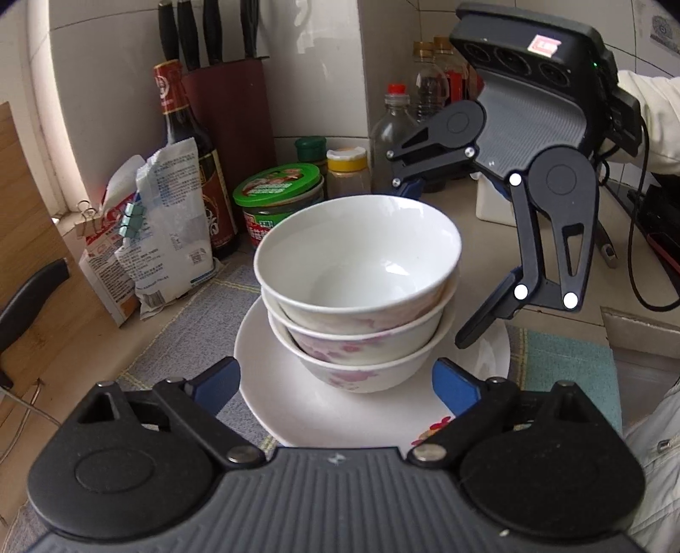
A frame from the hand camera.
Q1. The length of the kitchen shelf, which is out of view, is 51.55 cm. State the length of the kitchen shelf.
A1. The kitchen shelf is 51.55 cm long.

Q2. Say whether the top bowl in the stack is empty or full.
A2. The top bowl is empty.

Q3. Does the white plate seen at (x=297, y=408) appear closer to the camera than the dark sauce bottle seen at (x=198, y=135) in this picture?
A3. yep

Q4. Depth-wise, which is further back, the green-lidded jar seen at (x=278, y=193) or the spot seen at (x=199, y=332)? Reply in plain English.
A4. The green-lidded jar is more distant.

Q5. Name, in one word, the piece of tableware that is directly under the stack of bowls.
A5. Plate

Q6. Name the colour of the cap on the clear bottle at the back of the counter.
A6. The cap is red.

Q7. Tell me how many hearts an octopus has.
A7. Three hearts

